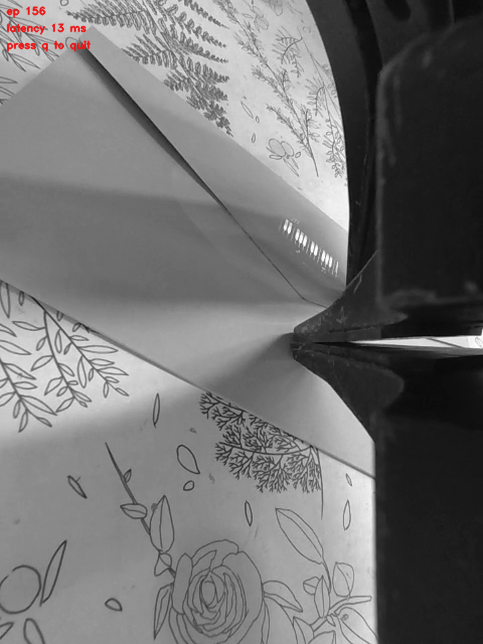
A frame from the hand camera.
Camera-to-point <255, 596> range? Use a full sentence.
From the viewpoint of this photo, point <255, 596> is 104 mm away.

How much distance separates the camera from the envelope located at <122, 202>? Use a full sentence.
Measured from the camera, the envelope located at <122, 202> is 135 mm away.

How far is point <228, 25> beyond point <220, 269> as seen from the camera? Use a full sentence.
Depth-wise, point <228, 25> exceeds point <220, 269> by 83 mm.

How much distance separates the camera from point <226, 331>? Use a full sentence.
From where the picture was taken, point <226, 331> is about 136 mm away.

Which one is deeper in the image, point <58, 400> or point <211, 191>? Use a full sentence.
Comparing how far point <211, 191> and point <58, 400> are from the camera, the farther is point <211, 191>.

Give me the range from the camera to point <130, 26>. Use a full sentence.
In this image, the depth of point <130, 26> is roughly 178 mm.

